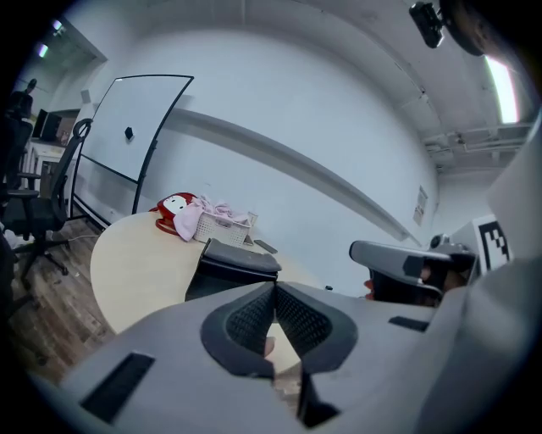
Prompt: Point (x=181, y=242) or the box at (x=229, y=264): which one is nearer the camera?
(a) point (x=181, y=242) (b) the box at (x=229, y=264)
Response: (b)

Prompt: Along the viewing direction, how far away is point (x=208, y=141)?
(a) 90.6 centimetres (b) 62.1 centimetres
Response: (a)

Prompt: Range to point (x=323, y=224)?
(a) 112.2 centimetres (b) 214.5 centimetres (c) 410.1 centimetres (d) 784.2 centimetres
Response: (a)

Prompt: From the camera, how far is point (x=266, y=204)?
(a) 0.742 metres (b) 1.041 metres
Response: (b)

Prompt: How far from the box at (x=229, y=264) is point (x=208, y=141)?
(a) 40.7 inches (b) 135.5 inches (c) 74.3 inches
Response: (a)

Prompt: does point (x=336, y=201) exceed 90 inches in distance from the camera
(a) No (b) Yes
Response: (a)

